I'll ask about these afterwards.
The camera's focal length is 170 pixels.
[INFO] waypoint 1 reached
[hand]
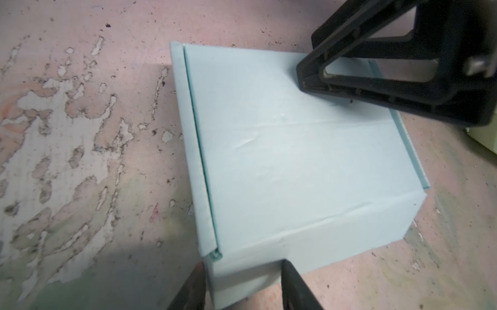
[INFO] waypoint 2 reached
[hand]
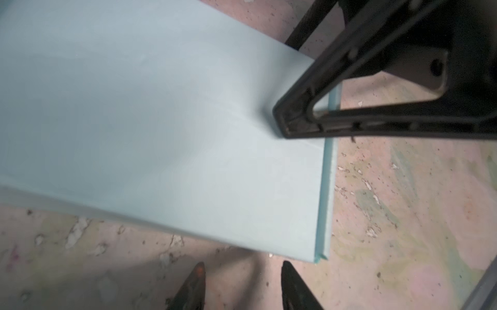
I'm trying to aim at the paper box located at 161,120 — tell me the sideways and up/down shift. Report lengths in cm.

Left 3.6 centimetres, then up 7.1 centimetres

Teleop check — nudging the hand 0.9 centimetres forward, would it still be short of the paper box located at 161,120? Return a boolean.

True

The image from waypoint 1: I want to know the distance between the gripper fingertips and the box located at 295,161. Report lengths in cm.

6.3 centimetres

